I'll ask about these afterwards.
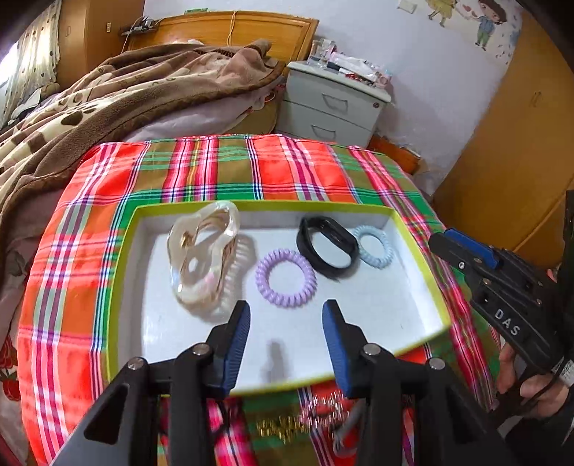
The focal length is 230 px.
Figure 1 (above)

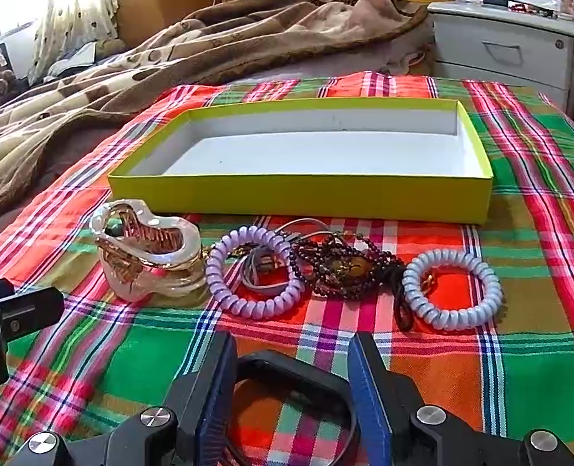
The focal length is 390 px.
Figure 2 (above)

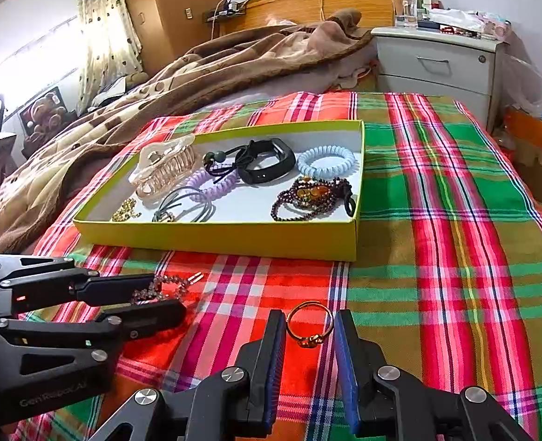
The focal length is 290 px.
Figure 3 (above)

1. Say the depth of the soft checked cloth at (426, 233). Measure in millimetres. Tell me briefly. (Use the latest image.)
I'd estimate 174 mm.
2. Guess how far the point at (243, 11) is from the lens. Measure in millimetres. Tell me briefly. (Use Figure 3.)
Roughly 1575 mm from the viewpoint.
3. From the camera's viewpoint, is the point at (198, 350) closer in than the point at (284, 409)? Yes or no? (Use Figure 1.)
Yes
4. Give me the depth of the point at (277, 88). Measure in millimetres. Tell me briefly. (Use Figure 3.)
The depth is 678 mm.
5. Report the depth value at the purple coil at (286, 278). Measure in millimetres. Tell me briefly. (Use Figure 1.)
192 mm.
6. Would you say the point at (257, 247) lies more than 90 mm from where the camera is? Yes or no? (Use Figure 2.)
Yes
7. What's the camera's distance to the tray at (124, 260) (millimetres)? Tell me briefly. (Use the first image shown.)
That's 141 mm.
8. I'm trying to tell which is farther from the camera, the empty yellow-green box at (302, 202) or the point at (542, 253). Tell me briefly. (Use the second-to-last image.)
The empty yellow-green box at (302, 202) sits farther back.
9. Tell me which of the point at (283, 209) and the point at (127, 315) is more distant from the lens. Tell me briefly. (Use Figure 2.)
The more distant is the point at (283, 209).
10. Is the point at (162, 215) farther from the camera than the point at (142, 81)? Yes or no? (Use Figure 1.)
No
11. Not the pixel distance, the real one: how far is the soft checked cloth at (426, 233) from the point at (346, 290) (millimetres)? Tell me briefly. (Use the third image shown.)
roughly 71 mm
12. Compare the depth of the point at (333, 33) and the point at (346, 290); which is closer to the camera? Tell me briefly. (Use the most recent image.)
Looks like the point at (346, 290).
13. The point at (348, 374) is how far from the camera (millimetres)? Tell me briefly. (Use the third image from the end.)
Maybe 66 mm.
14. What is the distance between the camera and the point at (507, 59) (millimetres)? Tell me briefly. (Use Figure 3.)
Its depth is about 618 mm.
